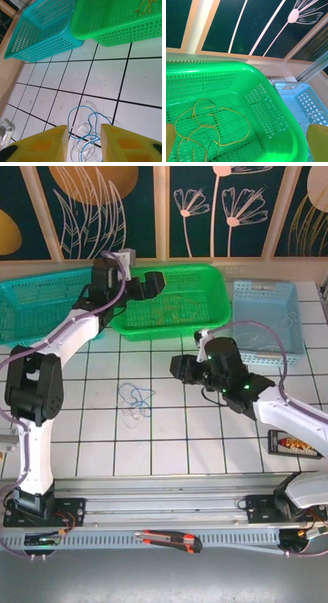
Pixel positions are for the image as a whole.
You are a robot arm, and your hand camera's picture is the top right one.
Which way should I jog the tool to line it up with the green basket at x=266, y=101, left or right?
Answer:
Right.
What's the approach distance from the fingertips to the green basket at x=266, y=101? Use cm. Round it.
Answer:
About 23 centimetres.
